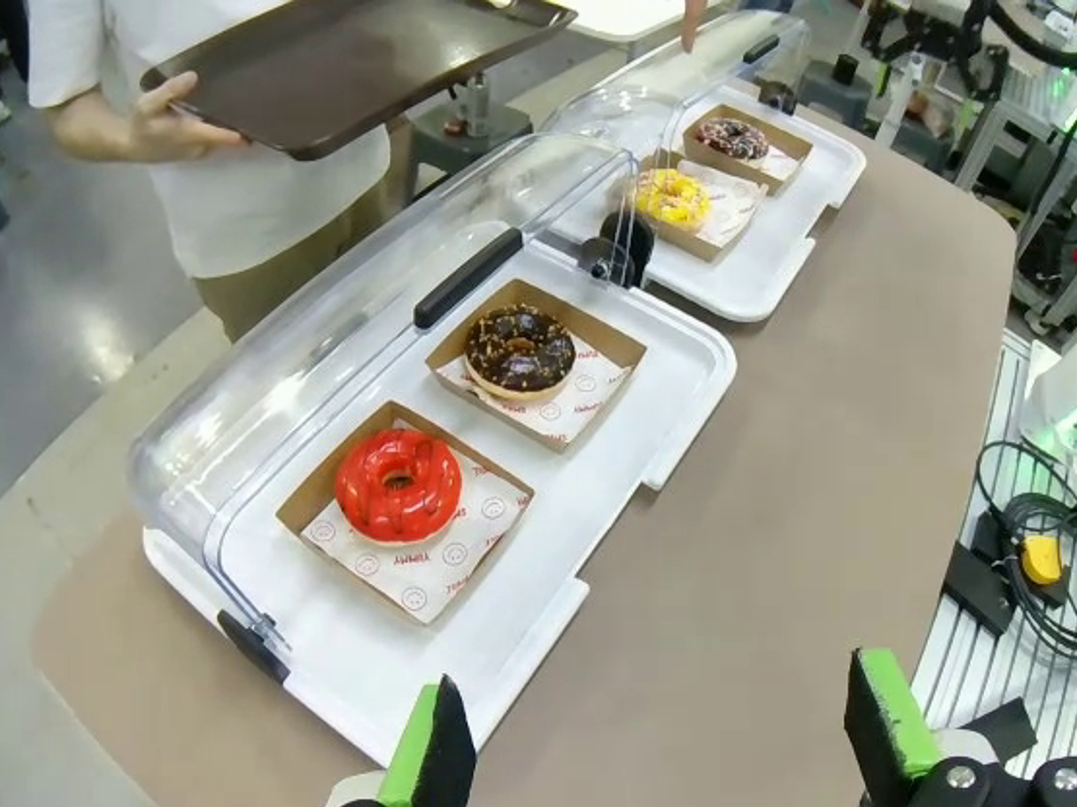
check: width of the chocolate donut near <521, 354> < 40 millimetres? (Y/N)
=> N
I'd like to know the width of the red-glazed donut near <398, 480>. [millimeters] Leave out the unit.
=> 91
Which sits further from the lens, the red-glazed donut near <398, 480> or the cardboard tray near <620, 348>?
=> cardboard tray
